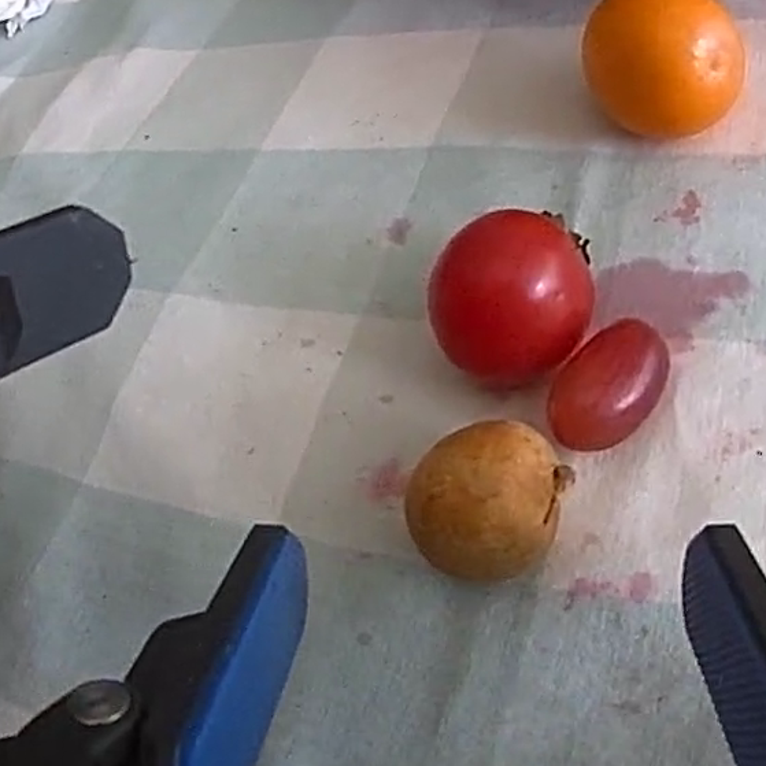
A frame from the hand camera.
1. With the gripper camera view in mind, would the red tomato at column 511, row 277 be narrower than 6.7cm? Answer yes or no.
Yes
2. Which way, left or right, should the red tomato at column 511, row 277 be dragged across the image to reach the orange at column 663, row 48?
right
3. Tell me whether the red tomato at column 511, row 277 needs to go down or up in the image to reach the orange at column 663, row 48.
up
